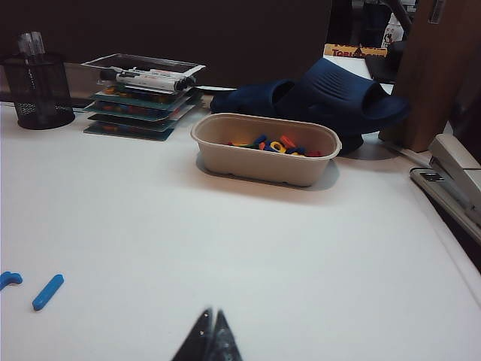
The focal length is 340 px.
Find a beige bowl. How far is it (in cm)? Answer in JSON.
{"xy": [225, 162], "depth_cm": 42.5}
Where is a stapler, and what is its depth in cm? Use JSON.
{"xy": [451, 173], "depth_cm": 40.0}
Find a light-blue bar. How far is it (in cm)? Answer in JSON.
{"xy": [47, 292], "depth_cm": 26.4}
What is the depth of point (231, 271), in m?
0.300
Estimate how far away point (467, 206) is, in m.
0.379
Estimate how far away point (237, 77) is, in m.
0.691
